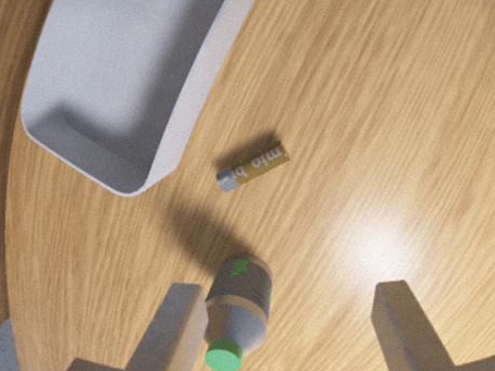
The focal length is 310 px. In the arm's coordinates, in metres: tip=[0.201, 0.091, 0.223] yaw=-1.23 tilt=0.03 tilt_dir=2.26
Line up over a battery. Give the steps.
Battery: at (252, 167)
Spot straight below the gripper: (293, 169)
Error right in the image: about -0.038 m
Error up in the image: about 0.007 m
Image right, in the arm's axes = (cos(yaw), sin(yaw)) = (cos(-1.23), sin(-1.23)) = (0.334, -0.942)
Image up, in the arm's axes = (-sin(yaw), cos(yaw)) = (0.942, 0.334)
Move = error right * image right + error up * image up = -0.038 * (0.334, -0.942) + 0.007 * (0.942, 0.334) = (-0.006, 0.038) m
New position = tip + move = (0.201, 0.091) + (-0.006, 0.038) = (0.195, 0.129) m
Distance to move = sqrt((-0.006)^2 + 0.038^2) = 0.038 m
Lined up to begin with (within 0.02 m)? 0.038 >= 0.02, so no
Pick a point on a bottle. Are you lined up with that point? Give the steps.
Bottle: at (237, 311)
Spot straight below the gripper: (293, 169)
Error right in the image: about -0.046 m
Error up in the image: about -0.099 m
Image right, in the arm's axes = (cos(yaw), sin(yaw)) = (cos(-1.23), sin(-1.23)) = (0.334, -0.942)
Image up, in the arm's axes = (-sin(yaw), cos(yaw)) = (0.942, 0.334)
Move = error right * image right + error up * image up = -0.046 * (0.334, -0.942) + (-0.099) * (0.942, 0.334) = (-0.109, 0.010) m
New position = tip + move = (0.201, 0.091) + (-0.109, 0.010) = (0.092, 0.101) m
Distance to move = sqrt((-0.109)^2 + 0.010^2) = 0.109 m
Lined up (within 0.02 m)? 0.109 >= 0.02, so no
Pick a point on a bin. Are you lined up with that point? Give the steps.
Bin: at (139, 38)
Spot straight below the gripper: (293, 169)
Error right in the image: about -0.156 m
Error up in the image: about 0.138 m
Image right, in the arm's axes = (cos(yaw), sin(yaw)) = (cos(-1.23), sin(-1.23)) = (0.334, -0.942)
Image up, in the arm's axes = (-sin(yaw), cos(yaw)) = (0.942, 0.334)
Move = error right * image right + error up * image up = -0.156 * (0.334, -0.942) + 0.138 * (0.942, 0.334) = (0.078, 0.193) m
New position = tip + move = (0.201, 0.091) + (0.078, 0.193) = (0.279, 0.284) m
Distance to move = sqrt(0.078^2 + 0.193^2) = 0.208 m
Lined up (within 0.02 m)? 0.208 >= 0.02, so no
